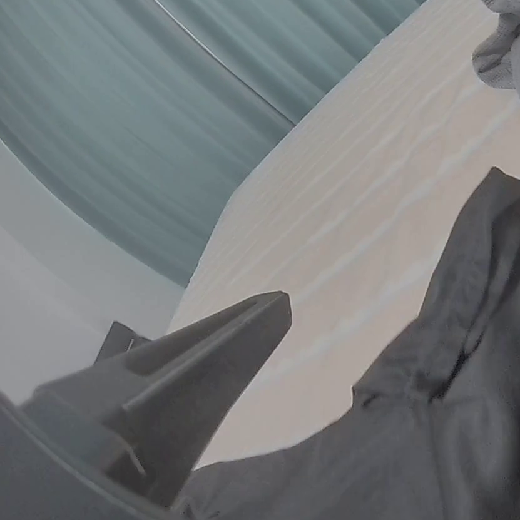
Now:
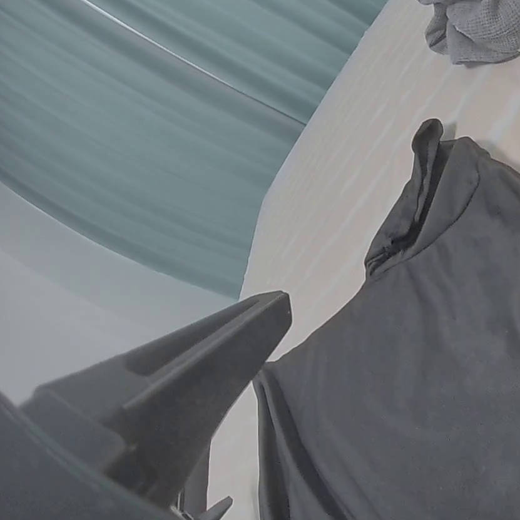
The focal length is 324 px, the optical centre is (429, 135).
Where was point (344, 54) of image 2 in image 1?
[353, 60]
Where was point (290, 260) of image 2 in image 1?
[236, 294]
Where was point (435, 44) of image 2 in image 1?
[485, 71]
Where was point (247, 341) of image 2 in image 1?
on the gripper
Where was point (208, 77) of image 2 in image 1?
[203, 50]
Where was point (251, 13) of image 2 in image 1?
out of view
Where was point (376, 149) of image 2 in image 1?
[374, 194]
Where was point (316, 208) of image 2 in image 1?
[281, 241]
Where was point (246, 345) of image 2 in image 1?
on the gripper
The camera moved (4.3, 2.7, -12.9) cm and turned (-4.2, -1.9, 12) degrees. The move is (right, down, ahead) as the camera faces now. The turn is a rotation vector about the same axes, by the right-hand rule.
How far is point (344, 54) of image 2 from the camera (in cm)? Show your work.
In image 1: (353, 60)
Lens distortion: small
Without the rotation = (353, 60) rotated by (4.2, 1.9, -12) degrees = (346, 52)
Shift in x = 346 − 344 = 2 px, too small to triangulate
Depth ≈ 150.5 cm
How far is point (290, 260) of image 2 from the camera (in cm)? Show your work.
In image 1: (236, 294)
Lens distortion: too large to triangulate
Depth ≈ 59.2 cm
